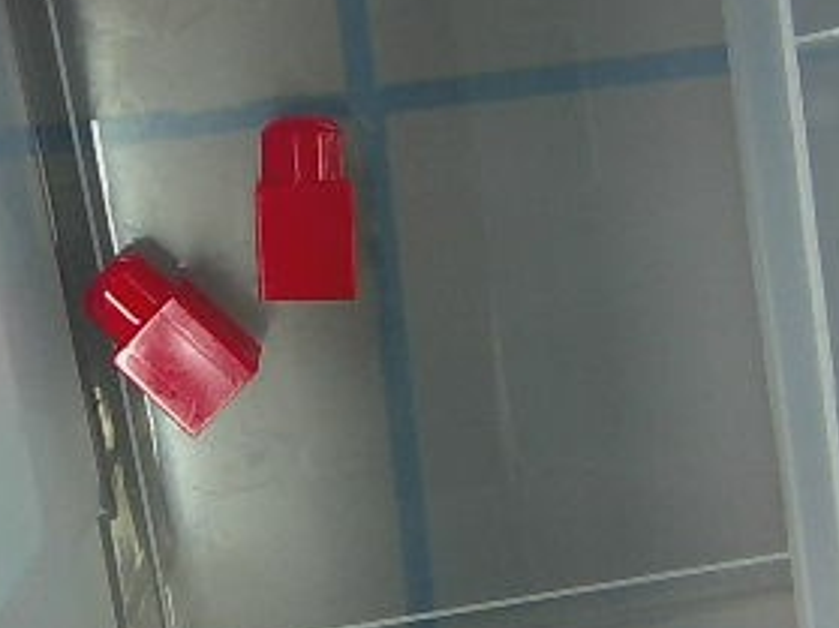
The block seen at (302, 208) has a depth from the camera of 43.4 centimetres.
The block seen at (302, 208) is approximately 3.1 centimetres in width.
